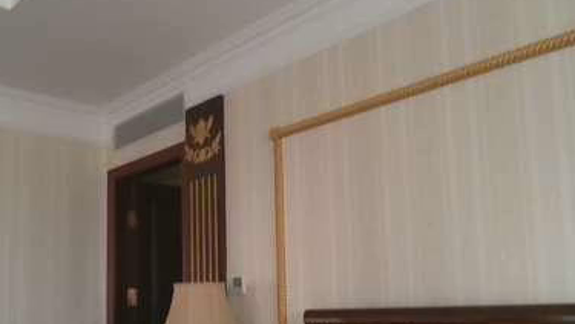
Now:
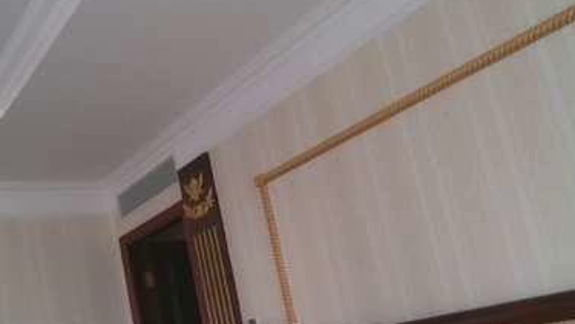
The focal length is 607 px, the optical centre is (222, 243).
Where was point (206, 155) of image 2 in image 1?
[220, 98]
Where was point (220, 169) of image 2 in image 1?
[232, 115]
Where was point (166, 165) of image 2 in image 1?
[173, 102]
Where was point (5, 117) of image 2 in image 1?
[14, 10]
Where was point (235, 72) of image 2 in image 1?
[270, 13]
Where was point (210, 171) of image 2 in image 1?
[222, 115]
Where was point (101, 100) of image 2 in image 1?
[122, 13]
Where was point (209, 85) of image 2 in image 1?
[239, 22]
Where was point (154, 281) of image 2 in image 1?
[136, 222]
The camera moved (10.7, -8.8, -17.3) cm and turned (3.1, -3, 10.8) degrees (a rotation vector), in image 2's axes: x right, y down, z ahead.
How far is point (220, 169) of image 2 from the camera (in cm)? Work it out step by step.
In image 1: (232, 115)
Lens distortion: small
Without the rotation = (232, 115) rotated by (-3.1, 3, -10.8) degrees = (242, 146)
Parallax in y = 146 - 169 = -23 px
Pixels from centre = 146 - 243 = -97 px
Depth = (focal length * move down - pixels from centre * move ahead) / parallax = (607 * (-8.8) - (-97) * (-17.3)) / (-23) = (-5341.6 - 1678.1) / (-23) = -7019.7 / (-23) = 305.2 cm
